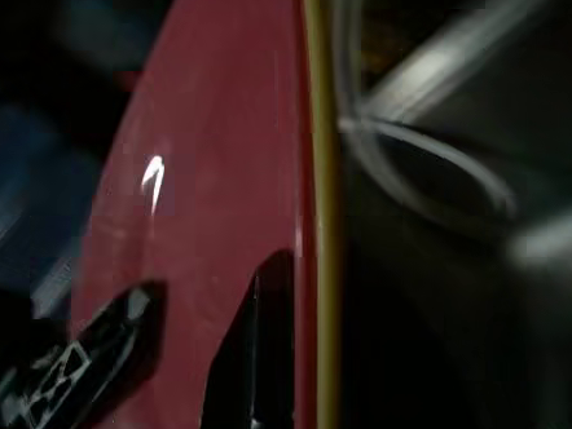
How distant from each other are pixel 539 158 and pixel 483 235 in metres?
0.089

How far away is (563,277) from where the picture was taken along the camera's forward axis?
449mm

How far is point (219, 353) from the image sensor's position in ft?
0.269

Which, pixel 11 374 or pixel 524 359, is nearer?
pixel 11 374

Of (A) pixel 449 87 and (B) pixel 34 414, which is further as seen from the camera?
(A) pixel 449 87

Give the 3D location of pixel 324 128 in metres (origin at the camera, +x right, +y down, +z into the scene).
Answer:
(0.005, -0.012, 0.072)

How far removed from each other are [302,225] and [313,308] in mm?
12

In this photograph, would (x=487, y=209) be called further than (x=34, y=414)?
Yes

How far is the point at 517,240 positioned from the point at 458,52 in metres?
0.187

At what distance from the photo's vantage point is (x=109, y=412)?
0.714ft

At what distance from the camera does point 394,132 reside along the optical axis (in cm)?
44.8

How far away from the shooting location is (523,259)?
18.78 inches

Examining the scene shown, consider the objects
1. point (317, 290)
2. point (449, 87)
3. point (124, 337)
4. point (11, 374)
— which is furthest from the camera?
point (449, 87)

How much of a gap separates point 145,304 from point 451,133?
1.067 ft

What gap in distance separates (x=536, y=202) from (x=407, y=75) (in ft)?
0.539

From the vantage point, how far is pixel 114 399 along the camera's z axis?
0.218 meters

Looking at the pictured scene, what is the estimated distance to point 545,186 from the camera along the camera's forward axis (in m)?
0.455

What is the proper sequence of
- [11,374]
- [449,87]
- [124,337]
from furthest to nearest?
1. [449,87]
2. [11,374]
3. [124,337]

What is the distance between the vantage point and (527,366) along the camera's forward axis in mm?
435

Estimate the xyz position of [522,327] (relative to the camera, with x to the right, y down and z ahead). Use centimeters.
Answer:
(20.4, 9.7, 45.7)

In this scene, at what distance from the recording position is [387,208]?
0.482m

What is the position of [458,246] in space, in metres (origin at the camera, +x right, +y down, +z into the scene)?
(0.164, 0.029, 0.498)

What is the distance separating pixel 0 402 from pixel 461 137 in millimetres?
379
